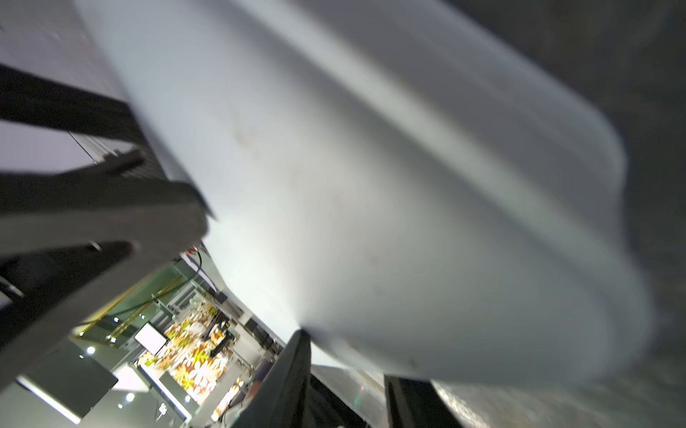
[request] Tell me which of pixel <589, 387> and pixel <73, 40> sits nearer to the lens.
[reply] pixel <589, 387>
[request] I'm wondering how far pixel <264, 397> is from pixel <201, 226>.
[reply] ~0.047 m
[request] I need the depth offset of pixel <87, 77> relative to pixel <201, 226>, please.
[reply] ~0.073 m
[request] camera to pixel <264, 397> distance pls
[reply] ~0.062 m
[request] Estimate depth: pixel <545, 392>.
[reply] ~0.080 m
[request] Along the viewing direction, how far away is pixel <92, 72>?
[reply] ~0.133 m
